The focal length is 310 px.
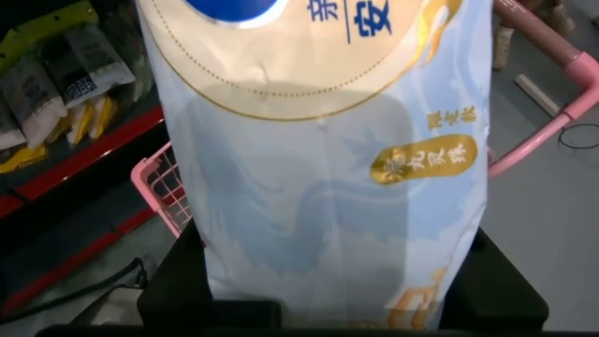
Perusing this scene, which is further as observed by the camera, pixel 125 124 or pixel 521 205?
pixel 521 205

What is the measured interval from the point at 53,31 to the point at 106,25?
0.345 ft

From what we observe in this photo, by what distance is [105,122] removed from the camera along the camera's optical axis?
700 mm

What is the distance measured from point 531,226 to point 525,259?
14.6 cm

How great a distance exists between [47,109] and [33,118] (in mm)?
42

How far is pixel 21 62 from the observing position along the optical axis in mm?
673

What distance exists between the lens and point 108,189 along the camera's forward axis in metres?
1.080

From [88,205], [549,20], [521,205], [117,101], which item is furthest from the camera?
[549,20]

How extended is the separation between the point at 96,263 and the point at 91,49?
77.5cm

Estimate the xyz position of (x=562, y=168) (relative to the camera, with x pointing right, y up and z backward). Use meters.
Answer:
(1.193, 0.009, -1.376)

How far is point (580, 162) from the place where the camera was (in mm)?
1398

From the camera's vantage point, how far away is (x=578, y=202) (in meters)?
1.352

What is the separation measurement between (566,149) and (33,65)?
6.425ft

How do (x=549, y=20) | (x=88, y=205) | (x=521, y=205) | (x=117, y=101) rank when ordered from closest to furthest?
(x=117, y=101) < (x=88, y=205) < (x=521, y=205) < (x=549, y=20)

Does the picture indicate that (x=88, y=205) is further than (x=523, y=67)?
No

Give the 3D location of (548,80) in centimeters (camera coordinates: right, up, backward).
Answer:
(124.9, 44.2, -151.5)

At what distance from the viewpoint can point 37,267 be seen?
1006mm

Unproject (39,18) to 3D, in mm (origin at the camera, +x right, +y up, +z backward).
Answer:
(-575, 340, -686)

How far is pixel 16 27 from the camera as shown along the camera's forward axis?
677mm

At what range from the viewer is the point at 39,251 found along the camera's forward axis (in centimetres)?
101.5

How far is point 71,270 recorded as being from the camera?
105.3 cm

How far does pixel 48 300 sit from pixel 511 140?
6.425 feet

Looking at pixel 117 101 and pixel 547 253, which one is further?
pixel 547 253
